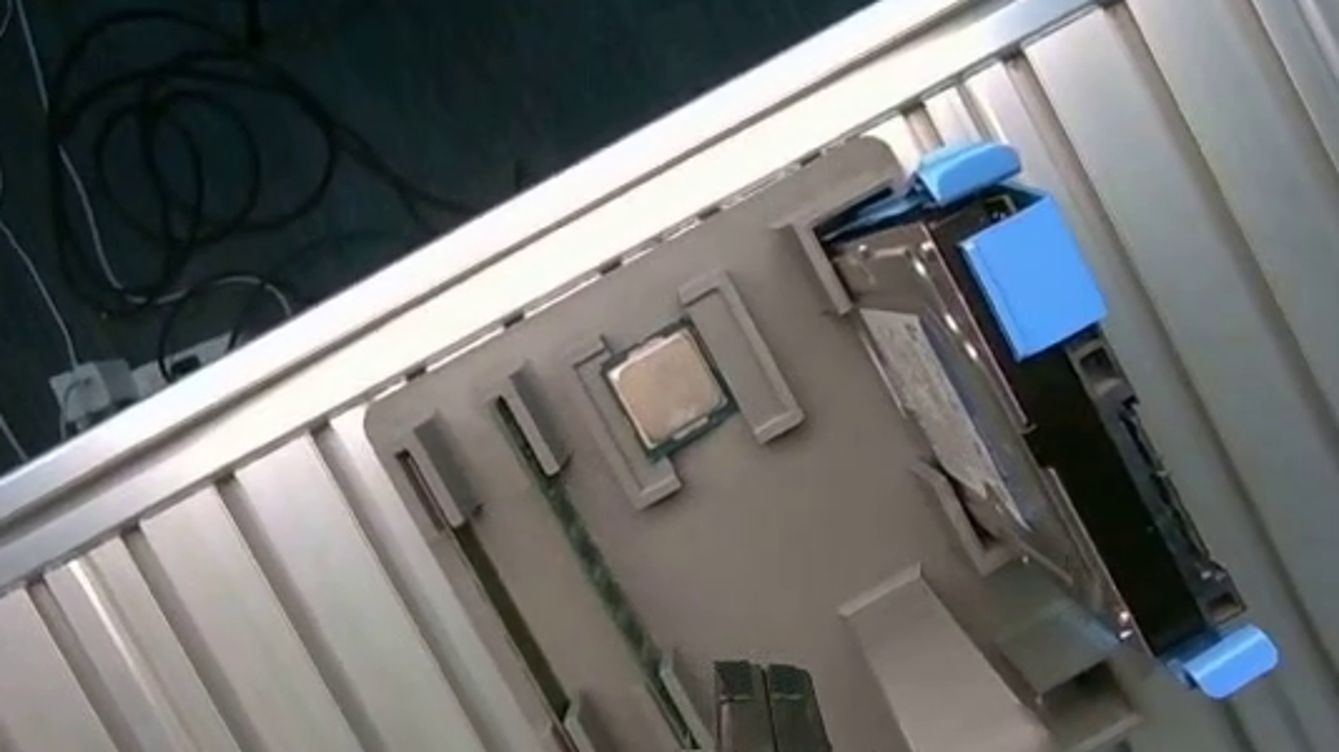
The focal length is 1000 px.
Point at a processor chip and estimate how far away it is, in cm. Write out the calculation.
Position in the image: (668, 389)
Endpoints: (642, 342), (693, 437)
Span in pixels = √((693 − 642)² + (437 − 342)²) = 108 px
Actual span ≈ 3.7 cm
Depth = focal length × actual span ÷ span in pixels = 1000 × 3.7 ÷ 108 = 34.3 cm
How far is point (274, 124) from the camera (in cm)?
118.7
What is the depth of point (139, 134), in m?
1.194
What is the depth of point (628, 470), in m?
0.337
